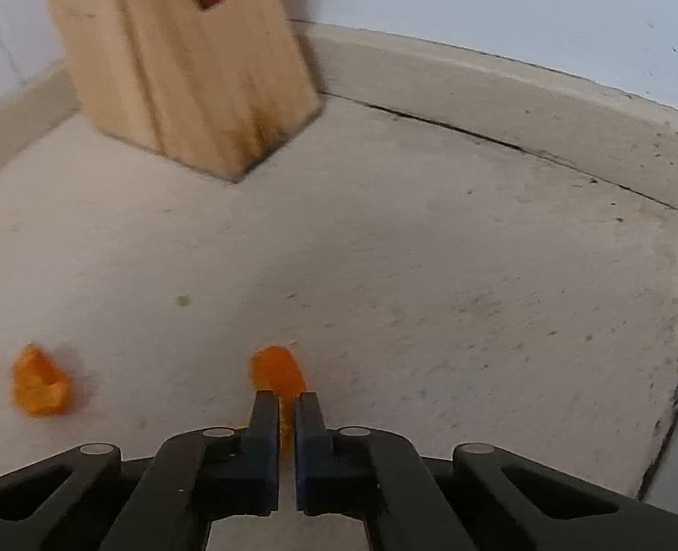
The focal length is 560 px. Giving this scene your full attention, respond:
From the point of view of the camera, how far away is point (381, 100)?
0.302m

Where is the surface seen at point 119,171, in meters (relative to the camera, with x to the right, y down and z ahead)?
(-0.130, -0.063, 0.313)

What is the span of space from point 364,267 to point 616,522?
0.553ft

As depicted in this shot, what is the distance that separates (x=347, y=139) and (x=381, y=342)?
133 millimetres

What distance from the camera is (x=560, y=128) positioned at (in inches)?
9.37

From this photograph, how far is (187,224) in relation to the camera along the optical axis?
266 millimetres

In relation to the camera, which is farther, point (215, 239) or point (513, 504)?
point (215, 239)

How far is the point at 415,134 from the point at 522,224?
8.5 centimetres

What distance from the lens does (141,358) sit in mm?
213

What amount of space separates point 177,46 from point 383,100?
118 mm

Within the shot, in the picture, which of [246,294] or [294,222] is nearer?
[246,294]

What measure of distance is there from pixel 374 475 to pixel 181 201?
0.224 metres

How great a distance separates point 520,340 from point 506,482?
0.386 ft

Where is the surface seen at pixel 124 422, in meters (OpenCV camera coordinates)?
(-0.079, 0.055, 0.193)

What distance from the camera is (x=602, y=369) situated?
6.92 inches

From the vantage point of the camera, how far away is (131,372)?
8.18 inches

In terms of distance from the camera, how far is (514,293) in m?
0.205

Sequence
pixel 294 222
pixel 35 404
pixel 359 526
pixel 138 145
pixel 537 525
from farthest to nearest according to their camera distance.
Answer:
pixel 138 145, pixel 294 222, pixel 35 404, pixel 359 526, pixel 537 525

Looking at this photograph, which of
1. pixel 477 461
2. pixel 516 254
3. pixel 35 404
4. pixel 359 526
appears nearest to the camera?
pixel 477 461

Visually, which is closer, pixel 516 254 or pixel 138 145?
pixel 516 254

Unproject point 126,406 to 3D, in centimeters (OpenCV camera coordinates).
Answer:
(-7.9, 4.9, 19.7)

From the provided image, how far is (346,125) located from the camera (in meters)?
0.302

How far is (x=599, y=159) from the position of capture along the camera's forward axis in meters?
0.233
